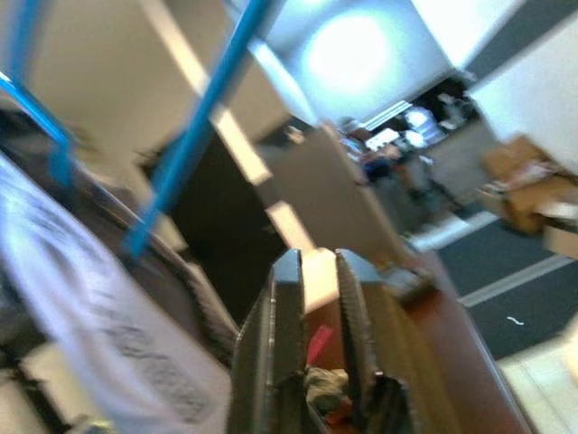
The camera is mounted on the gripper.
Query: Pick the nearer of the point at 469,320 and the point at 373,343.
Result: The nearer to the camera, of the point at 469,320 and the point at 373,343, is the point at 373,343.
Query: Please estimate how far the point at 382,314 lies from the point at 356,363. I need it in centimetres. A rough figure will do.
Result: A straight line from the point at 382,314 to the point at 356,363 would be 1 centimeter long.
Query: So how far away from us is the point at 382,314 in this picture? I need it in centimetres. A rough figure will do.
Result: Seen from the camera, the point at 382,314 lies at a depth of 8 centimeters.
